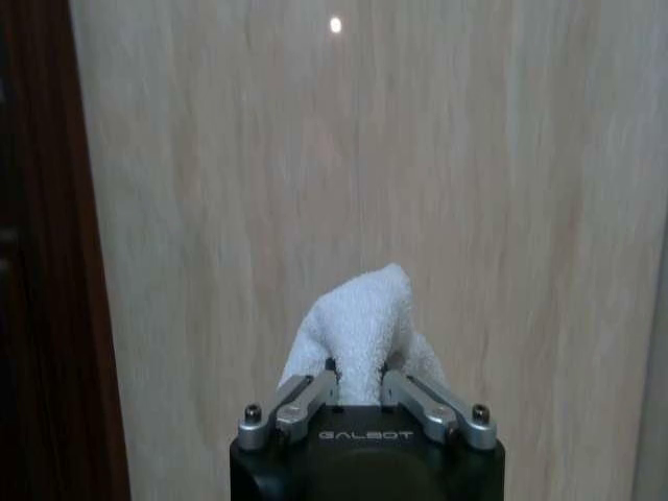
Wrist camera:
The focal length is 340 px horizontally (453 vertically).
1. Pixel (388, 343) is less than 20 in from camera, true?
yes
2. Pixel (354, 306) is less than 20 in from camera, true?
yes
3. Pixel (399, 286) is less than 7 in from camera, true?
no
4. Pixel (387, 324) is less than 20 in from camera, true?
yes
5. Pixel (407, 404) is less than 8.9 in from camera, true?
yes
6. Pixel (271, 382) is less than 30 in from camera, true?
yes
